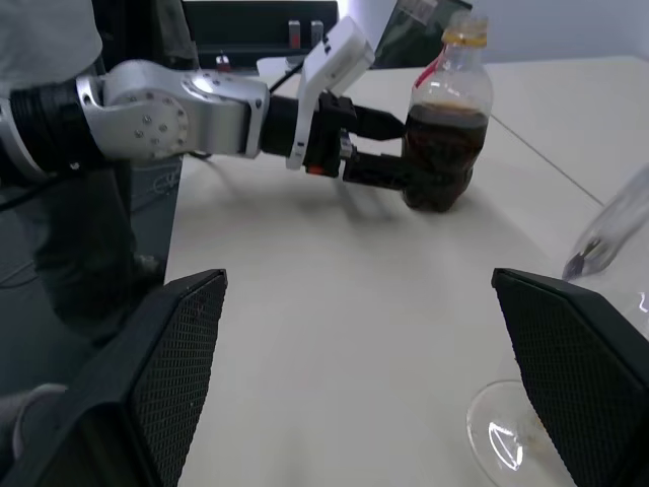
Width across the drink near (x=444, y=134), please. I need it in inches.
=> 2.5
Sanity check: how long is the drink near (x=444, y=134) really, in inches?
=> 3.8
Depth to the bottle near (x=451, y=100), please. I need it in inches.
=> 13.0
